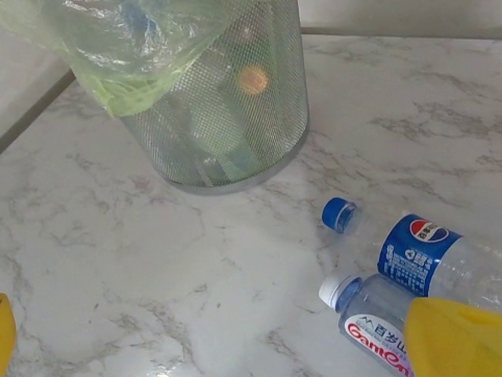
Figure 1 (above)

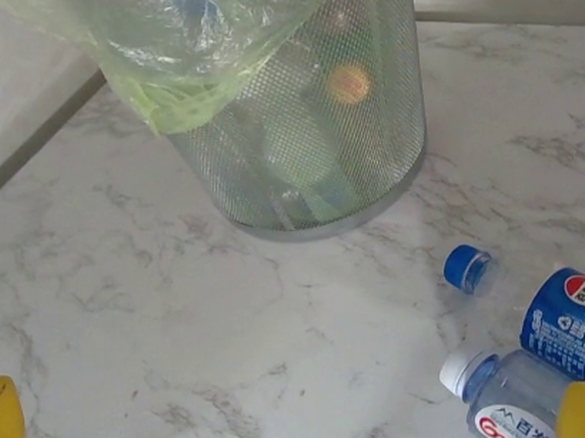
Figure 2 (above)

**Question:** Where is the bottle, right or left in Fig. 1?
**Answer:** Right.

